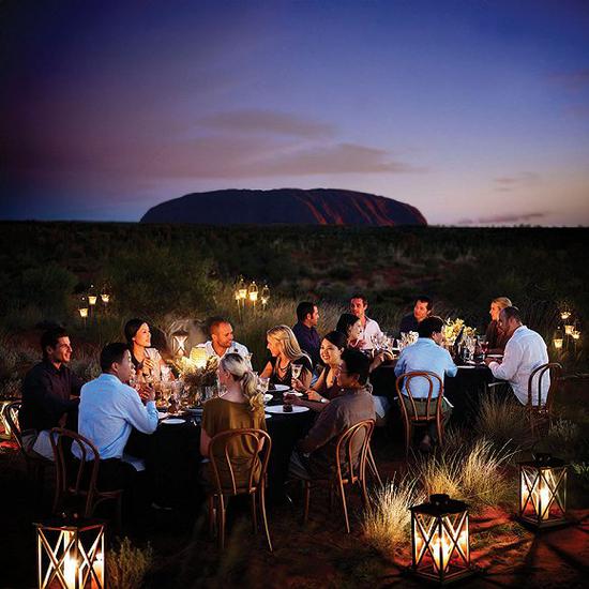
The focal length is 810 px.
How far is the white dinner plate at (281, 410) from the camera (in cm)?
644.7
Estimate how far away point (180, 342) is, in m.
8.031
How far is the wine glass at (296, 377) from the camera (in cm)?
714.1
